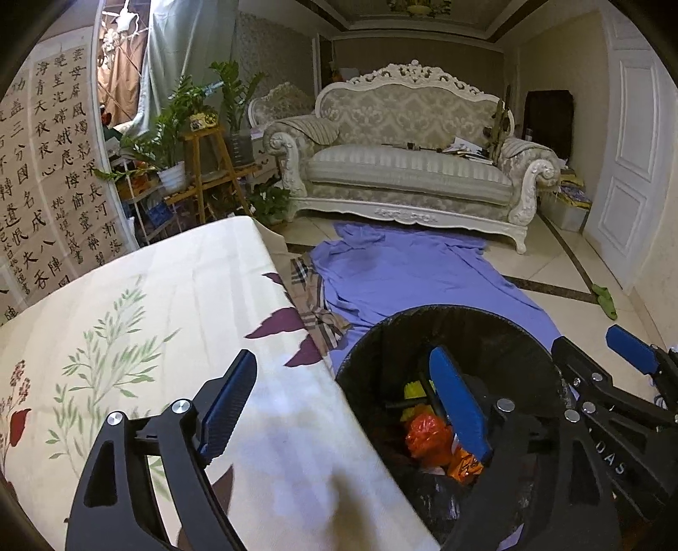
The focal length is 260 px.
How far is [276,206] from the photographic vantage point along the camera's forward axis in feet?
4.708

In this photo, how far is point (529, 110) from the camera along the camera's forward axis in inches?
91.75

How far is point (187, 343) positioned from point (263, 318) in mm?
71

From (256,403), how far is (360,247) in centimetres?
133.0

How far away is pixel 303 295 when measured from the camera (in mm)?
1163

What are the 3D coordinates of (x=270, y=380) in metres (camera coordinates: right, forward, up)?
(-0.049, 0.163, -0.065)

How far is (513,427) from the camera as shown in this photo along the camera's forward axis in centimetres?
5.7

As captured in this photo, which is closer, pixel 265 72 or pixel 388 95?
pixel 388 95

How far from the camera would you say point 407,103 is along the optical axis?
5.270ft

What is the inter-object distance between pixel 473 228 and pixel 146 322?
1612mm

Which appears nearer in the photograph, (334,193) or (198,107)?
(198,107)

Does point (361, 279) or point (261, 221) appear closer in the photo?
point (361, 279)

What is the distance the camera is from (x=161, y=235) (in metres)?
1.268

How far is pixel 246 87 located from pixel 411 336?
5.366ft

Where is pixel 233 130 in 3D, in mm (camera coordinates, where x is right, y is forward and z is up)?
(-586, 1133, 828)

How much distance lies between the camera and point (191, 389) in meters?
0.155

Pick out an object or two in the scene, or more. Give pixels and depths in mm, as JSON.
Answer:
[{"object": "floral tablecloth", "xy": [148, 322], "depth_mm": 206}]

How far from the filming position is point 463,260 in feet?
4.347
